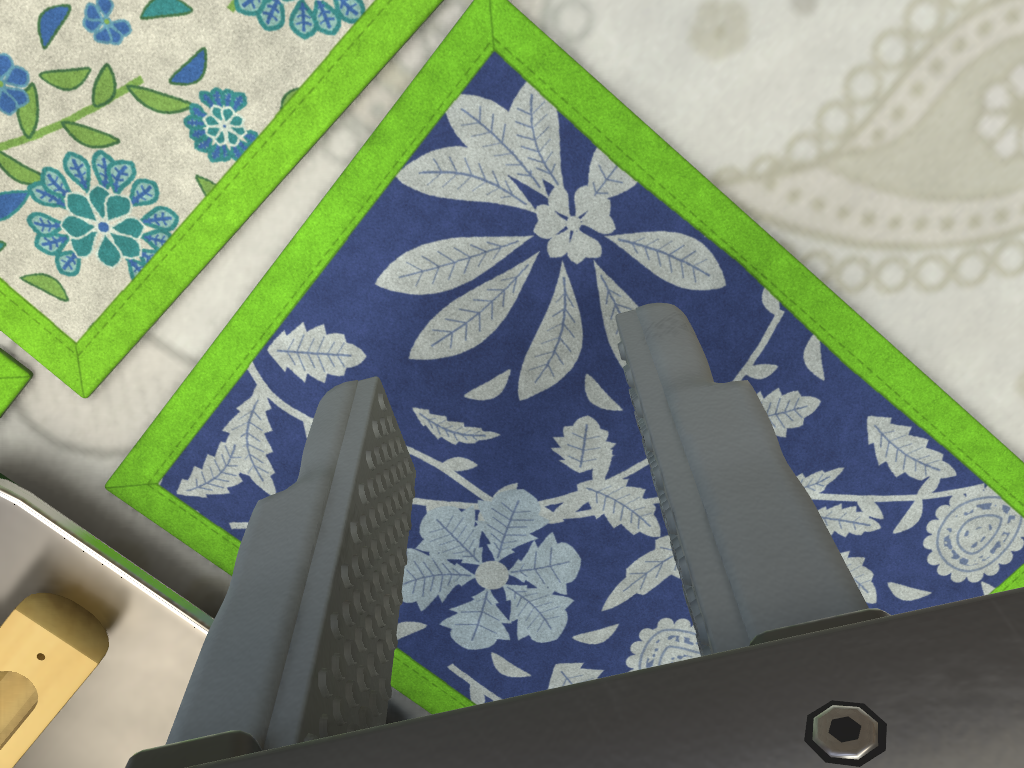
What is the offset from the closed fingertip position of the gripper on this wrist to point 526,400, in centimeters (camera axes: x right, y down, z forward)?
(0.4, 0.2, 8.0)

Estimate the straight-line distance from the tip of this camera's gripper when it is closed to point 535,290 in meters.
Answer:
0.076

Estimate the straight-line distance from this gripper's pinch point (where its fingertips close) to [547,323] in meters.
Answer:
0.076

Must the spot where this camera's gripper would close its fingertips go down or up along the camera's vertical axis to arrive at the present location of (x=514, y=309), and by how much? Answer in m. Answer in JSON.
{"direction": "up", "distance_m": 0.020}

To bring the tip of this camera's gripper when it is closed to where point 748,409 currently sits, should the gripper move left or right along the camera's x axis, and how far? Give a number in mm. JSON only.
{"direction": "right", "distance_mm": 29}

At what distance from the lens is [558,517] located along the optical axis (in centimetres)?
24.2

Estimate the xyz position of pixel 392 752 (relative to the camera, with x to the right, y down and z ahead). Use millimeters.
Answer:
(-8, 26, 64)

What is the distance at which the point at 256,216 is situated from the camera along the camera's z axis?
22.2cm

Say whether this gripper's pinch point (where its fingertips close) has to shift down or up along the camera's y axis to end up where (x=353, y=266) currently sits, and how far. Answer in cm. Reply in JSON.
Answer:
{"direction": "up", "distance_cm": 3.0}

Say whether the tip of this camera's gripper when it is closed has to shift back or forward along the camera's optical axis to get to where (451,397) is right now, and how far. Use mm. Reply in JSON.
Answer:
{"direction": "forward", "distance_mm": 80}

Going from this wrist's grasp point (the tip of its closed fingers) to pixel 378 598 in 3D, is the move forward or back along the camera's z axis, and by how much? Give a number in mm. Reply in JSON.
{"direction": "back", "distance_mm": 32}

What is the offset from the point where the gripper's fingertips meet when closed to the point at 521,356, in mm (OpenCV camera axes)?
(2, -9, 76)

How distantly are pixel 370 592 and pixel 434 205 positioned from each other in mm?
123

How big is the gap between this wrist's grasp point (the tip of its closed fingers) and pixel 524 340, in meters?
0.076

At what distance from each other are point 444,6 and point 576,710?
0.595ft

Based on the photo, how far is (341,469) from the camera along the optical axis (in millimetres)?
127

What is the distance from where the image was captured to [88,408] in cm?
23.6

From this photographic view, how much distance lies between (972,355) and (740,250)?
0.219 ft

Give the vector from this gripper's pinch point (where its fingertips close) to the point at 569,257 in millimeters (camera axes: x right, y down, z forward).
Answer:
(14, -32, 69)

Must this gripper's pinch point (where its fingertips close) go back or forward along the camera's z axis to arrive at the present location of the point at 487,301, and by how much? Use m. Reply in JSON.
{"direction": "forward", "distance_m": 0.072}
